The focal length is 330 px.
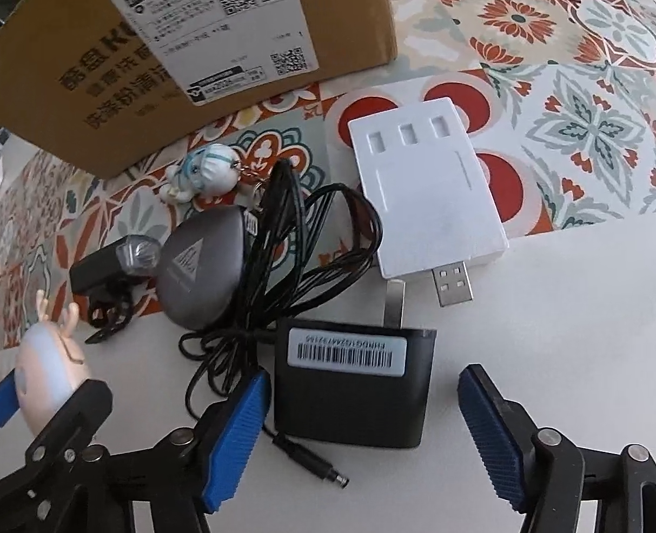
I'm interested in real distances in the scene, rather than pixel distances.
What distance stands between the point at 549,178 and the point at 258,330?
0.141 metres

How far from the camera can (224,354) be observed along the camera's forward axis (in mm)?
135

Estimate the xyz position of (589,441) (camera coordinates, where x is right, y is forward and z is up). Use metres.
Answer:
(0.106, 0.091, -0.072)

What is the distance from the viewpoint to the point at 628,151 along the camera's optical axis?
0.111 m

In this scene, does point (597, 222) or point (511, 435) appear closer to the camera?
point (511, 435)

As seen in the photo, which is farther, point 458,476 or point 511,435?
point 458,476

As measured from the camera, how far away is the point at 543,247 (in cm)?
11.7

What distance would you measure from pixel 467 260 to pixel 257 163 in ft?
0.392

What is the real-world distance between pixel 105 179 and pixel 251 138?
0.133 m

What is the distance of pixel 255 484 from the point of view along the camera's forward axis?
0.132 metres

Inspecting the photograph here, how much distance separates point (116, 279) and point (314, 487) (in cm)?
14.8

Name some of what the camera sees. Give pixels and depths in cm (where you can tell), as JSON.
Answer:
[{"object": "black bike light", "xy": [112, 267], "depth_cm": 15.6}, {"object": "coiled black cable", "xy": [304, 248]}, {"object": "white USB hub", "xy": [426, 188], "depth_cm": 12.1}, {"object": "grey rounded pouch", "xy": [199, 267], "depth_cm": 13.2}, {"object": "black power adapter", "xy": [356, 383], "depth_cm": 10.0}]

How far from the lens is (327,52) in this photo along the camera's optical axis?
14.8cm

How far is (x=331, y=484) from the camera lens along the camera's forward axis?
12.2 cm

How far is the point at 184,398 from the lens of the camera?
0.154m

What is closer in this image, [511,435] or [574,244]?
[511,435]

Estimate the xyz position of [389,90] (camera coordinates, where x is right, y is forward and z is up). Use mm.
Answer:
(30, 159, 95)

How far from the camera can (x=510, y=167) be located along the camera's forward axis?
129 millimetres
